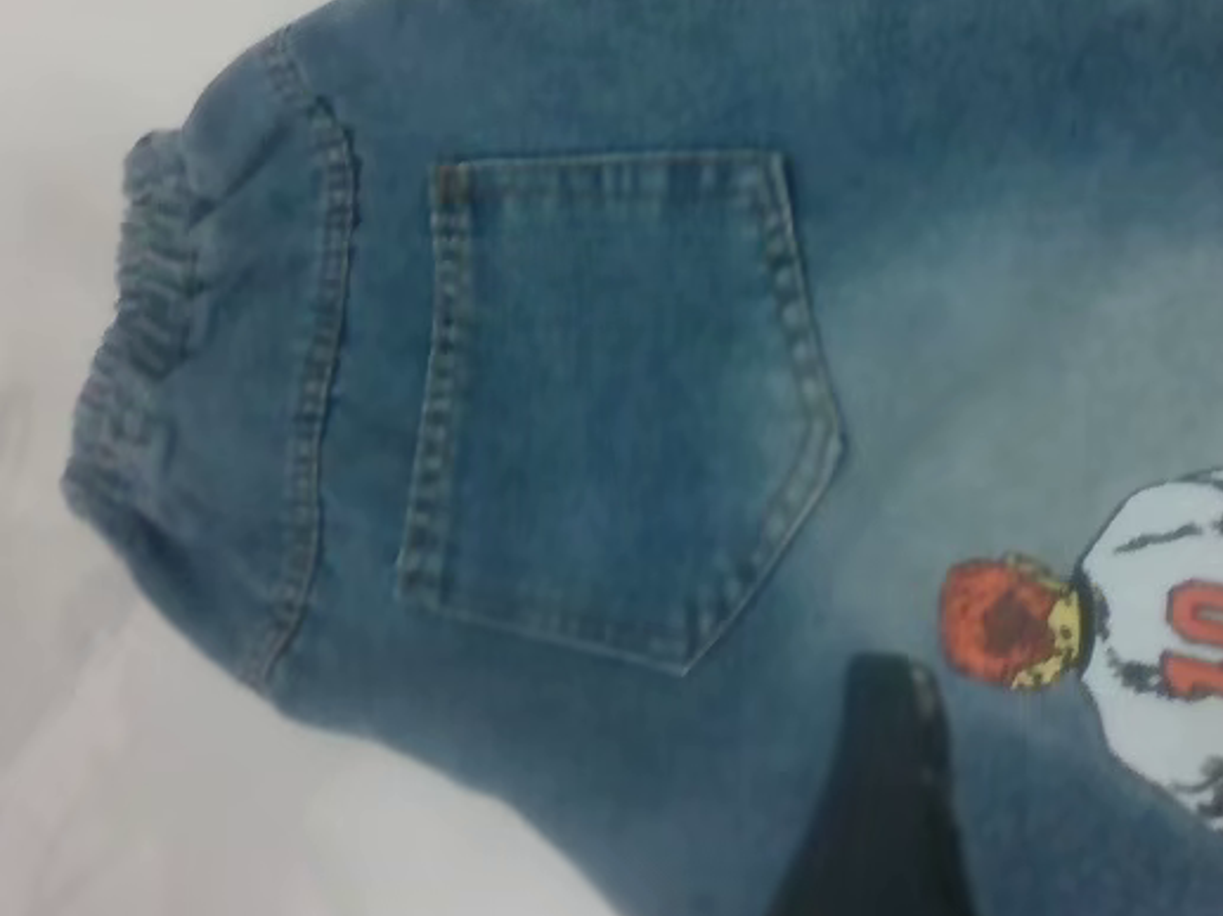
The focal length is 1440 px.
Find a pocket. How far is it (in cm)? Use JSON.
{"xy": [616, 403], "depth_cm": 35.6}
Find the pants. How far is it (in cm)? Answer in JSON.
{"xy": [949, 261], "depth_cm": 30.4}
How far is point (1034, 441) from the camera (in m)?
0.289
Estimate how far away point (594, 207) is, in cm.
36.4
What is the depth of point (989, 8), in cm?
29.9
